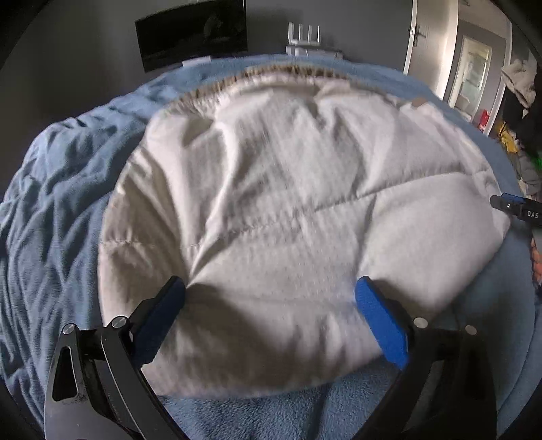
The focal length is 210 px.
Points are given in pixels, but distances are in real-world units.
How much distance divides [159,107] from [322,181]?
1.214 ft

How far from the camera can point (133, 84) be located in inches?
38.44

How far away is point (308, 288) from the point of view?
0.329 ft

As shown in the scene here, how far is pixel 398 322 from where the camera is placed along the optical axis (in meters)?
0.06

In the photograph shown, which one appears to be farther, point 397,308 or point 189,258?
point 189,258

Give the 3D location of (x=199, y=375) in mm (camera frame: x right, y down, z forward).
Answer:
(-34, 73, 76)

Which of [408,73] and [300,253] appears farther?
[408,73]

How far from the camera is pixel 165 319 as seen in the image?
77 mm

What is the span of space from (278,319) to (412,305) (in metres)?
0.07

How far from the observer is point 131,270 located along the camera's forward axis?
0.09 m

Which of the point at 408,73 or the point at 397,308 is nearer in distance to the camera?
the point at 397,308

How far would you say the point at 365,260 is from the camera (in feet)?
0.35

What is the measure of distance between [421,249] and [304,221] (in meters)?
0.07

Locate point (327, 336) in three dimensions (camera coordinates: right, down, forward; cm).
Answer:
(2.8, 5.5, 9.0)

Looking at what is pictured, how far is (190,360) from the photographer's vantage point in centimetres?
7.9

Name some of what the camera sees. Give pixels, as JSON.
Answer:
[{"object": "dark screen", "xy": [193, 34]}, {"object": "white router", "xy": [305, 43]}, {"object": "door", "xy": [430, 44]}, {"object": "blue blanket", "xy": [54, 203]}, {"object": "cream quilted jacket", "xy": [288, 210]}]

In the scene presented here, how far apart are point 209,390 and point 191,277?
0.204 ft

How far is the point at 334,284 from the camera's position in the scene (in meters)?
0.10
